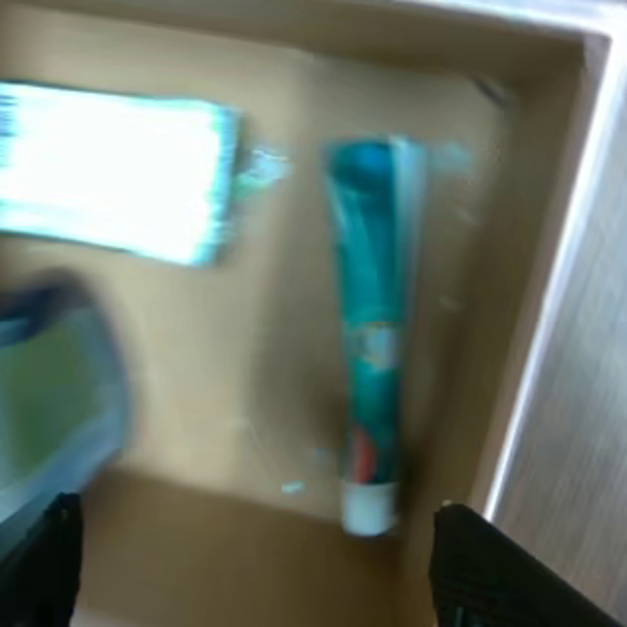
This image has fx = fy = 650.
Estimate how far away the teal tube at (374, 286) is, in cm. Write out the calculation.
True size ≈ 14.6 cm
Edges: (374, 139), (374, 534)
Apparent size = 534 - 139 = 395 px
Distance from the camera = focal length × true size / apparent size = 650 × 14.6 / 395 = 24.0 cm
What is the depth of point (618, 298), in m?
0.230
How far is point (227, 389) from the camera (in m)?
0.264
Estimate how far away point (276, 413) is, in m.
0.263
